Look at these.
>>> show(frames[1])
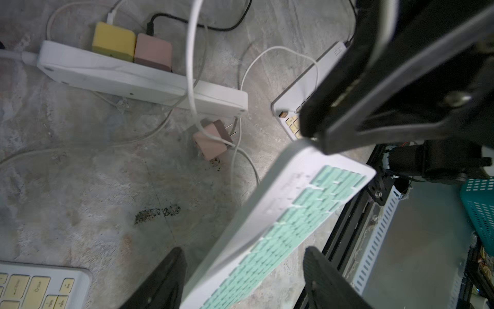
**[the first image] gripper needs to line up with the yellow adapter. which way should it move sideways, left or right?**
left

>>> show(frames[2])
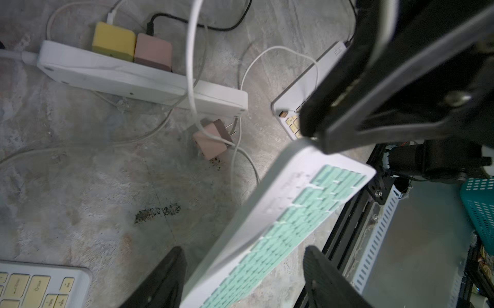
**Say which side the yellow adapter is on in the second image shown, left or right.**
left

